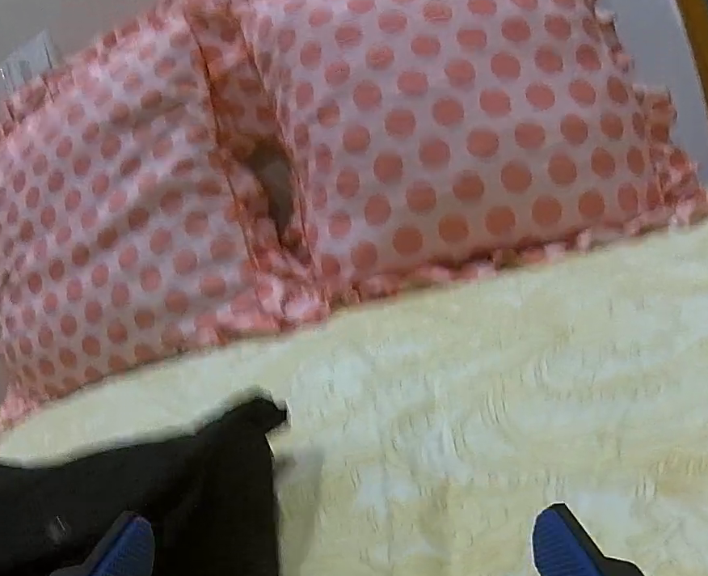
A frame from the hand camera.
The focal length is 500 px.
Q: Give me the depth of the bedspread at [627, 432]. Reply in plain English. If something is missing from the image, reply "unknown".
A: The bedspread at [627, 432] appears at a camera distance of 18.4 cm.
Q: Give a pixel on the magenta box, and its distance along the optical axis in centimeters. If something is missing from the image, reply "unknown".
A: unknown
